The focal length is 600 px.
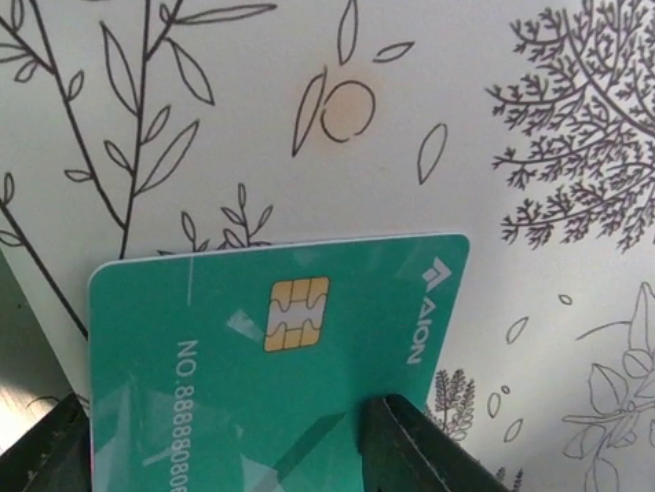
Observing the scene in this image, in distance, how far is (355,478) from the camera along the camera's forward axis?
0.340 feet

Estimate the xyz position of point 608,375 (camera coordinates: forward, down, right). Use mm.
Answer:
(124, 24, 52)

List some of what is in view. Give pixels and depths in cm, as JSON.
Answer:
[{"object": "teal-green credit card", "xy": [269, 339], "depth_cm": 8.1}]

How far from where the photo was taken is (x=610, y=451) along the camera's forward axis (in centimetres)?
13.8

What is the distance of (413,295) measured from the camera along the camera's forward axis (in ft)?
0.29

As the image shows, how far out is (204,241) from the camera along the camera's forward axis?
71mm

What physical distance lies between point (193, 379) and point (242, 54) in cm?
4.3

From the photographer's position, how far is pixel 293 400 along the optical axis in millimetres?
89

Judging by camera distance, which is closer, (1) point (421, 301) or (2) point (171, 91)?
(2) point (171, 91)

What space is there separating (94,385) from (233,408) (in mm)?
21

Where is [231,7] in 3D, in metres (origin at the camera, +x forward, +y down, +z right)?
(0.060, -0.025, -0.010)

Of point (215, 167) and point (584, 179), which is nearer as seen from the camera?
point (215, 167)

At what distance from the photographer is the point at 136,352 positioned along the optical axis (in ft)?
0.24

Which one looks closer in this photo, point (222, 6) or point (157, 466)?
point (222, 6)

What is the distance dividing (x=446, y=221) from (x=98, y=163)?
1.92 inches

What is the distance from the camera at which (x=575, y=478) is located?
13.7 cm

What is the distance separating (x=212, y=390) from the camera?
0.08 metres

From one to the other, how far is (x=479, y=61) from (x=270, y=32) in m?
0.03
